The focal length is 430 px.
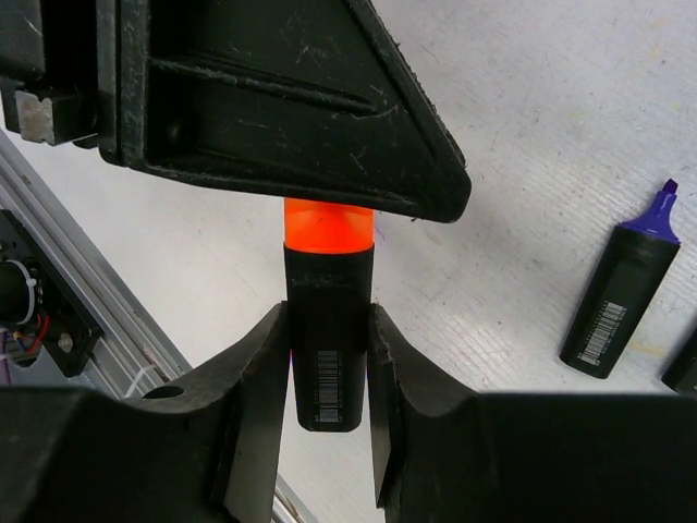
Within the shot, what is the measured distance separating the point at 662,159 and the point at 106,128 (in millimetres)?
232

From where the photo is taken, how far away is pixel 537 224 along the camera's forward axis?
22.8 cm

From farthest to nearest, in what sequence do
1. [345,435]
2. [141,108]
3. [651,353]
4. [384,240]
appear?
1. [345,435]
2. [384,240]
3. [651,353]
4. [141,108]

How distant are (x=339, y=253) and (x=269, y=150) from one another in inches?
1.39

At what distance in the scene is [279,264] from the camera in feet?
1.001

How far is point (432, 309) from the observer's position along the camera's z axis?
257mm

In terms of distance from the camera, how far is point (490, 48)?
0.233 metres

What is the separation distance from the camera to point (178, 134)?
10.0cm

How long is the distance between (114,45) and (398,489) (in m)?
0.096

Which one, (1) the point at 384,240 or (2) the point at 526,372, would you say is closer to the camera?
(2) the point at 526,372

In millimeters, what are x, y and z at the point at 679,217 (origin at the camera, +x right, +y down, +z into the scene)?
(157, -24, 201)

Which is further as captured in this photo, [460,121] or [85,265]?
[85,265]

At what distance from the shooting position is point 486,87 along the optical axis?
23.5 cm

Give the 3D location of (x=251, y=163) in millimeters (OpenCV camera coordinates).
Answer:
(-24, -26, 106)

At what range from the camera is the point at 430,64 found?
24.8 centimetres

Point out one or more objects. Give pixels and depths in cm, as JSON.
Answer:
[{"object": "stubby black marker", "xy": [330, 349], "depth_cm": 13.8}, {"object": "orange cap", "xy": [328, 229], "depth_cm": 12.2}]

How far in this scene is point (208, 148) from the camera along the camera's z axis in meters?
0.105

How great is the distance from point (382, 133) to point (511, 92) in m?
0.162
